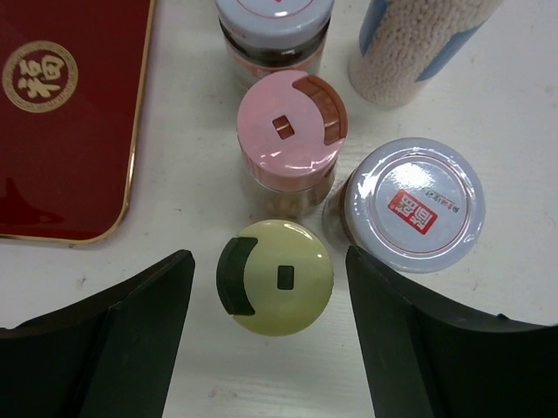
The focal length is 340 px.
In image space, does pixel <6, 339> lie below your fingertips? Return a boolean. True.
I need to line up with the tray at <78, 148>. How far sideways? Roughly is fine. Left by 14 centimeters.
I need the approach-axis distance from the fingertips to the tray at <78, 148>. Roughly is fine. About 11 centimeters.
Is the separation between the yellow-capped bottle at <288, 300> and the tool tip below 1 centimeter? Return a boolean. False
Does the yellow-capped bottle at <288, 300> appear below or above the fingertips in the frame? Below.
